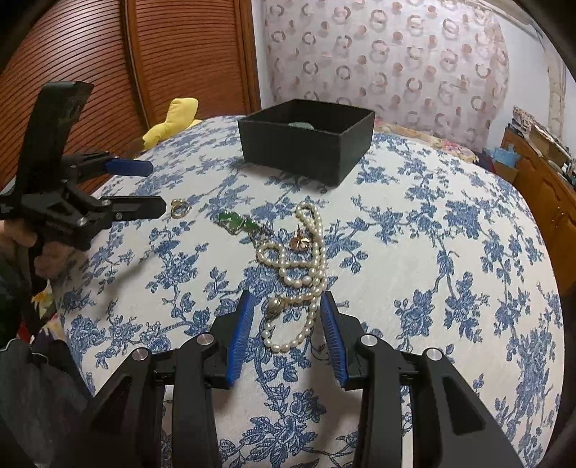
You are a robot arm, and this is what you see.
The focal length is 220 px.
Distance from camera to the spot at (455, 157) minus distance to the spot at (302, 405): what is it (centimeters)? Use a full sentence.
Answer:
With the spot at (302, 405) set to zero depth, the spot at (455, 157) sits at 18 centimeters.
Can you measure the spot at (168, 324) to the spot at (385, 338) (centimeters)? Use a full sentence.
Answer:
The straight-line distance between the spot at (168, 324) and the spot at (385, 338) is 14 centimeters.
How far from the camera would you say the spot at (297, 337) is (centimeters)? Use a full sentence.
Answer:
From where the picture was taken, the spot at (297, 337) is about 12 centimeters away.
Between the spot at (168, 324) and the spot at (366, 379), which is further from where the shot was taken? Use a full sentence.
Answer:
Of the spot at (366, 379) and the spot at (168, 324), the more distant from the viewpoint is the spot at (168, 324).
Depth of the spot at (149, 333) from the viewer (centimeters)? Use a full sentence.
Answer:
The z-distance from the camera to the spot at (149, 333) is 12 centimeters.
